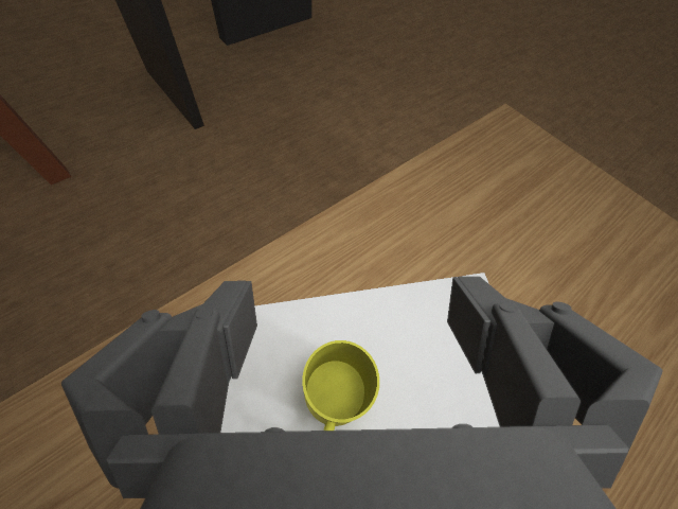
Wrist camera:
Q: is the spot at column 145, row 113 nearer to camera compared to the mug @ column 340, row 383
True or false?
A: False
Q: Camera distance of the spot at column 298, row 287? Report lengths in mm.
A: 528 millimeters
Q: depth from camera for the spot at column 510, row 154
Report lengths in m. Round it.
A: 0.71 meters
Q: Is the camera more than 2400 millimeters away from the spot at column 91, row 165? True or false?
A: False
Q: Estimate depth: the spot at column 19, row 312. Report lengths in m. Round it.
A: 1.19 meters
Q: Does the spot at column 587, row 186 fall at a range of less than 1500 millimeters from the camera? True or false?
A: True
